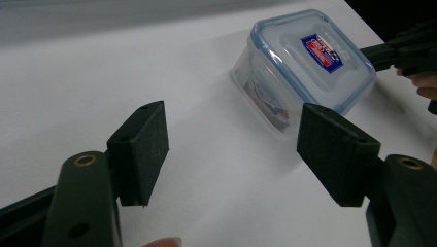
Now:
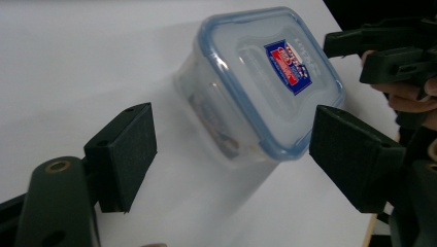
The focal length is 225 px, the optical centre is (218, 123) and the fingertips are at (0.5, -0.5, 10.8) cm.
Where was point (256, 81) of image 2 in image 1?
[299, 63]
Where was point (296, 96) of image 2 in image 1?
[331, 74]
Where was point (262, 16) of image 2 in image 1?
[296, 18]
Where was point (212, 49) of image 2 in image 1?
[263, 43]
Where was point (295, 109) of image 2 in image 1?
[331, 83]
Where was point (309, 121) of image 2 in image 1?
[345, 93]
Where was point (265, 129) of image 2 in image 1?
[310, 96]
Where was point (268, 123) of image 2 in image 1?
[312, 92]
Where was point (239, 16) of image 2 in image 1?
[279, 19]
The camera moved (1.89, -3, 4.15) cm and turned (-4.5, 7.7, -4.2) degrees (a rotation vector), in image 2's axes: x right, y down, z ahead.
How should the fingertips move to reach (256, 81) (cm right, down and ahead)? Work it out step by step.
Same point in image 1: (299, 63)
Lens distortion: small
Without the rotation = (299, 63) rotated by (4.5, -7.7, 4.2) degrees = (272, 51)
Disparity in y = 51 − 81 = -30 px
Pixels from centre = 51 − 123 = -72 px
Depth = (focal length × move down − pixels from centre × move ahead) / disparity = (225 × (-3) − (-72) × 4.15) / (-30) = (-675 − (-298.8)) / (-30) = -376.2 / (-30) = 12.5 cm
Right of the camera = (x − centre x) × depth / focal length = (256 − 218) × 12.5 / 225 = 2.1 cm
Down from the camera = (y − centre y) × depth / focal length = (81 − 123) × 12.5 / 225 = -2.3 cm
Offset = (right, down, depth) − fingertips = (2.1, -2.3, 12.5) − (0.5, -0.5, 10.8) = (1.6, -1.8, 1.7) cm
Between the fingers? no
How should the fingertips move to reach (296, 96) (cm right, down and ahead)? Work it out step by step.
Same point in image 1: (331, 74)
Lens distortion: small
Without the rotation = (331, 74) rotated by (4.5, -7.7, 4.2) degrees = (301, 66)
Disparity in y = 66 − 96 = -30 px
Pixels from centre = 66 − 123 = -57 px
Depth = (focal length × move down − pixels from centre × move ahead) / disparity = (225 × (-3) − (-57) × 4.15) / (-30) = (-675 − (-236.55)) / (-30) = -438.45 / (-30) = 14.6 cm
Right of the camera = (x − centre x) × depth / focal length = (296 − 218) × 14.6 / 225 = 5.1 cm
Down from the camera = (y − centre y) × depth / focal length = (96 − 123) × 14.6 / 225 = -1.8 cm
Offset = (right, down, depth) − fingertips = (5.1, -1.8, 14.6) − (0.5, -0.5, 10.8) = (4.6, -1.3, 3.8) cm
Between the fingers? no
